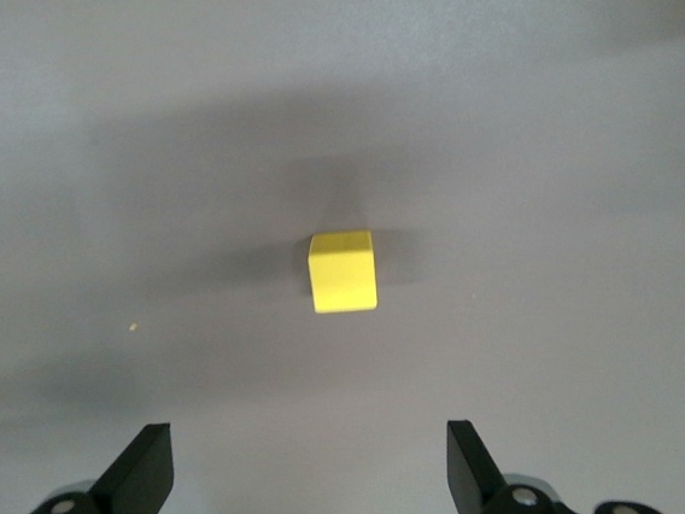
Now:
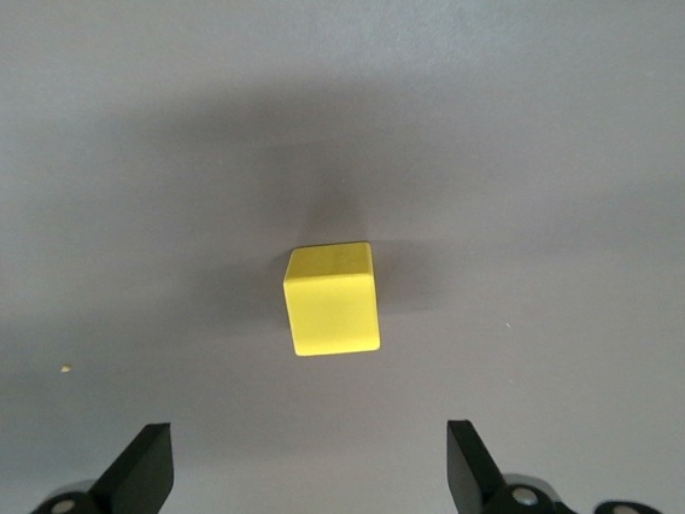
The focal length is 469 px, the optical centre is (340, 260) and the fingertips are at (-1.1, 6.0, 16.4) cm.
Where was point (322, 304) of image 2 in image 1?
[334, 273]
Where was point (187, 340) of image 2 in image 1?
[228, 303]
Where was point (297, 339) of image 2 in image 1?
[316, 300]
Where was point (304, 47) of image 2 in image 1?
[322, 57]
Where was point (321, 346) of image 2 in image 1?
[334, 306]
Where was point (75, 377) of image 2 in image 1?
[141, 333]
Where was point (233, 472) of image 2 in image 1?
[256, 408]
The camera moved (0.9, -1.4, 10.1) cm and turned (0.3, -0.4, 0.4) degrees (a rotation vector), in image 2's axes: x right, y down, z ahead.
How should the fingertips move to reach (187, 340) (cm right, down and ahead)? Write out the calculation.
Match in image 1: (228, 303)
Lens distortion: small
With the camera's turn undone = (228, 303) rotated by (-0.3, 0.4, -0.4) degrees = (232, 306)
Parallax in x = 232 - 187 = 45 px
Pixels from centre = 232 - 340 = -108 px
Depth = (focal length * move right - pixels from centre * move ahead) / parallax = (469 * 0.9 - (-108) * 10.1) / 45 = (422.1 - (-1090.8)) / 45 = 1512.9 / 45 = 33.6 cm
Right of the camera = (x - centre x) * depth / focal length = (187 - 340) * 33.6 / 469 = -11.0 cm
Down from the camera = (y - centre y) * depth / focal length = (340 - 260) * 33.6 / 469 = 5.7 cm
Offset = (right, down, depth) - fingertips = (-11.0, 5.7, 33.6) - (-1.1, 6.0, 16.4) = (-9.9, -0.3, 17.2) cm
Between the fingers? no
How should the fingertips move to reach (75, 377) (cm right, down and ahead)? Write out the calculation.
Match in image 1: (141, 333)
Lens distortion: small
With the camera's turn undone = (141, 333) rotated by (-0.3, 0.4, -0.4) degrees = (145, 337)
Parallax in x = 145 - 75 = 70 px
Pixels from centre = 145 - 340 = -195 px
Depth = (focal length * move right - pixels from centre * move ahead) / parallax = (469 * 0.9 - (-195) * 10.1) / 70 = (422.1 - (-1969.5)) / 70 = 2391.6 / 70 = 34.2 cm
Right of the camera ~ -19.6 cm
Down from the camera ~ 8.6 cm
Offset = (right, down, depth) - fingertips = (-19.6, 8.6, 34.2) - (-1.1, 6.0, 16.4) = (-18.5, 2.6, 17.8) cm
Between the fingers? no
